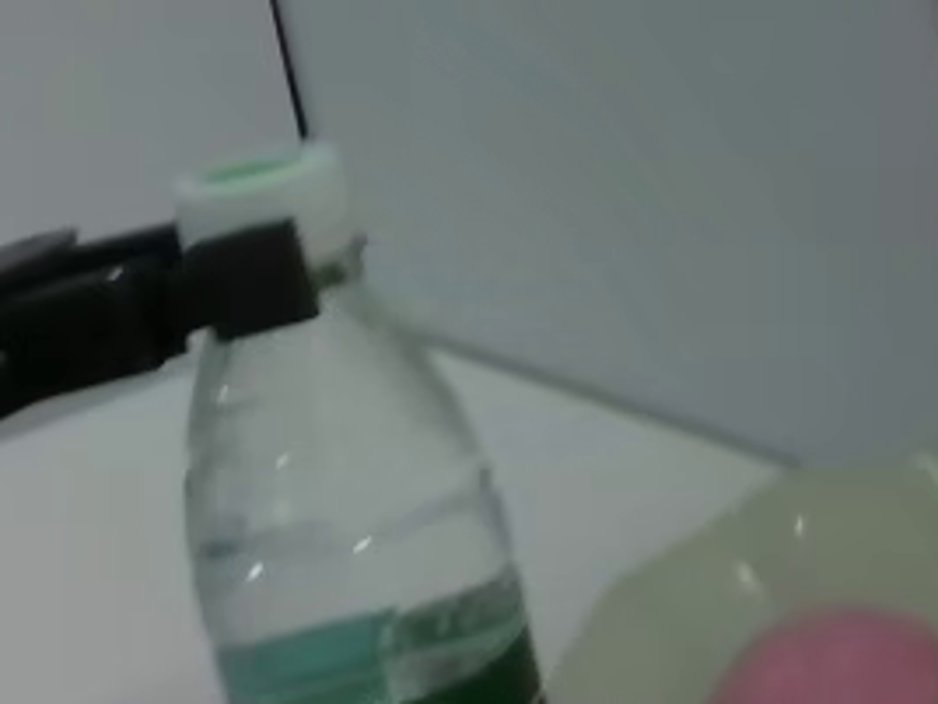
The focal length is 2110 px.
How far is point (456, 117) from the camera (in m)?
0.821
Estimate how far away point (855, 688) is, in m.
0.440
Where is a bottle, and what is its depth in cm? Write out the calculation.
Position in the image: (348, 523)
Edges: (212, 639), (512, 570)
Apparent size = √((512 − 212)² + (639 − 570)²) = 308 px
True size ≈ 5.7 cm
Depth = focal length × true size ÷ apparent size = 2110 × 5.7 ÷ 308 = 39.0 cm
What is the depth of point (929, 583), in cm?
53.3
